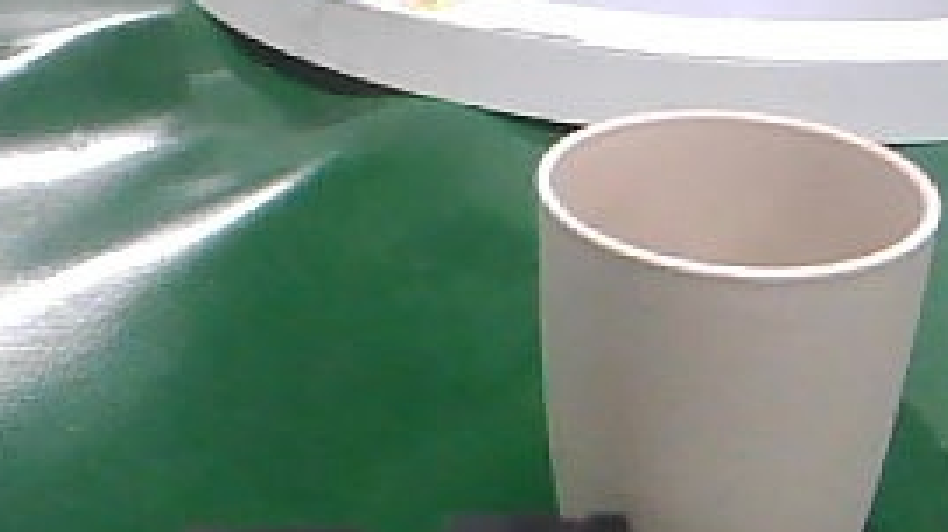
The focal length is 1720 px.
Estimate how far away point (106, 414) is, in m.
0.448
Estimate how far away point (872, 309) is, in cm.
31.0
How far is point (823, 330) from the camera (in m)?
0.307
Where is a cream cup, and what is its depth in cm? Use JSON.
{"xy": [739, 379], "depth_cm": 31.0}
